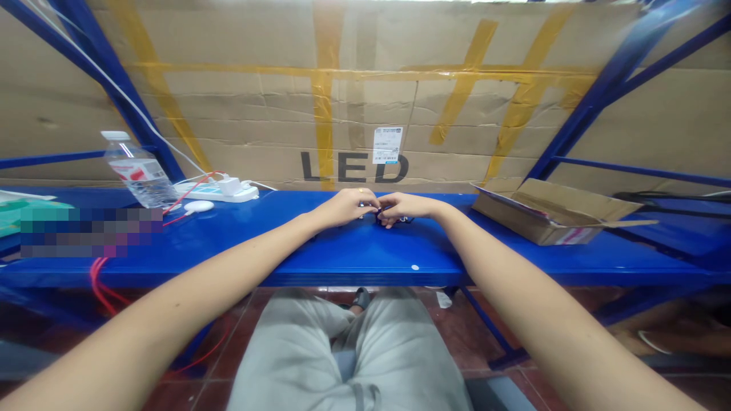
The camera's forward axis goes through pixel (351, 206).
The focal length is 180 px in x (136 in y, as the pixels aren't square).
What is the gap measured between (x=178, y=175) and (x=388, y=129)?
648 mm

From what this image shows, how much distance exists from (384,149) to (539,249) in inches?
18.40

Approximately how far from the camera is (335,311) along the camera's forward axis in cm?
67.3

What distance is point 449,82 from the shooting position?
0.421m

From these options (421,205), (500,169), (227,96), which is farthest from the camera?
(500,169)

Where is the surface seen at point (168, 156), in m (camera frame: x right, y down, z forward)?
(-0.526, -0.189, 0.517)

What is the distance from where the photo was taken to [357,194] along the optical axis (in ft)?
1.029

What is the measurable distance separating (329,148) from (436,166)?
33.9 cm

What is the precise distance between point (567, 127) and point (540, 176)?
176mm

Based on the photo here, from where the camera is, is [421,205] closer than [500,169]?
Yes

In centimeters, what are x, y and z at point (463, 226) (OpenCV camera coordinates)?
(17.4, 4.3, 28.0)

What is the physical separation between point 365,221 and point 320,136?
33.6 centimetres

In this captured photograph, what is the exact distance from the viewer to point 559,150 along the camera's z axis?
20.59 inches

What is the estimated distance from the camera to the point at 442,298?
1.034 m

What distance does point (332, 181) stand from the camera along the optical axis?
0.596 meters

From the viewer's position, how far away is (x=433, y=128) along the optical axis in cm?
48.5

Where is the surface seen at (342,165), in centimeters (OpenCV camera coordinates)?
(-2.7, -16.6, 56.0)

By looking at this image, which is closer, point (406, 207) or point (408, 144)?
point (406, 207)

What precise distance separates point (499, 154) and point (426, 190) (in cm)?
24.7

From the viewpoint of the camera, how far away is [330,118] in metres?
0.467

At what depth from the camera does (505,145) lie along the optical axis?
20.72 inches

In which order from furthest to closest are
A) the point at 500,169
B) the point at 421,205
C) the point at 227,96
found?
the point at 500,169 > the point at 227,96 > the point at 421,205
